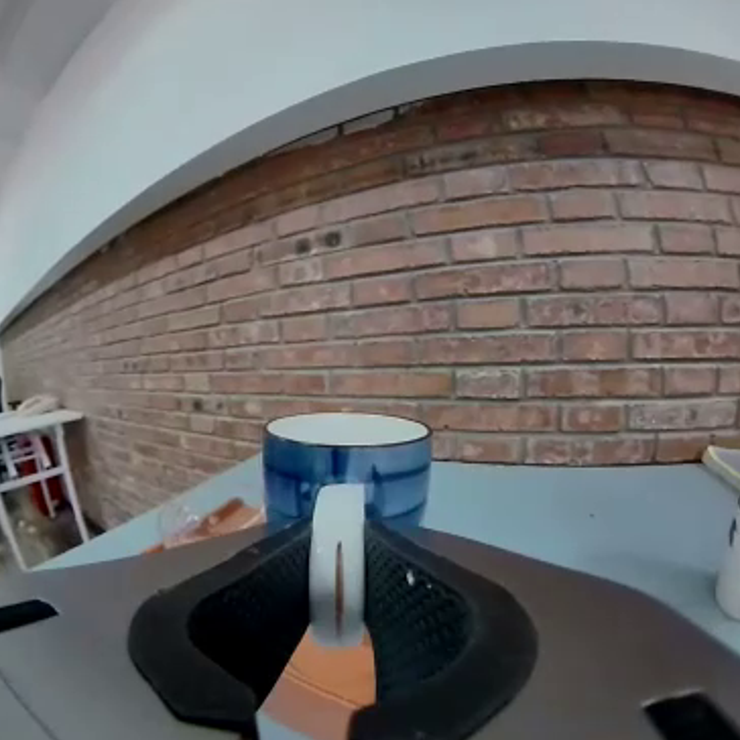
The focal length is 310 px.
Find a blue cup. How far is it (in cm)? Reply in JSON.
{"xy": [310, 452], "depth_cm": 11.2}
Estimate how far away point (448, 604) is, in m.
0.062
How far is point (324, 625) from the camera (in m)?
0.090
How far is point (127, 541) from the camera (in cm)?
33.1
